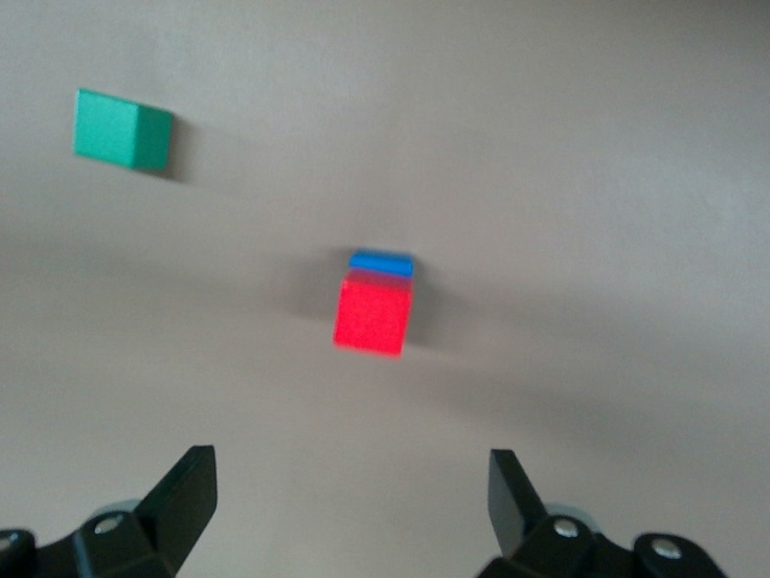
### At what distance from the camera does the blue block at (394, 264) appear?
0.367 m.

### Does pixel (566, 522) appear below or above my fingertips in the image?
Below.

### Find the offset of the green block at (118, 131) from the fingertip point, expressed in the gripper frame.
Left: 0.190 m, up: 0.157 m, forward: 0.205 m.

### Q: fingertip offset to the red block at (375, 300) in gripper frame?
Right: 0.004 m, up: 0.036 m, forward: 0.155 m.

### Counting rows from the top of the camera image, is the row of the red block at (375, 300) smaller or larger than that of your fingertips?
Smaller.

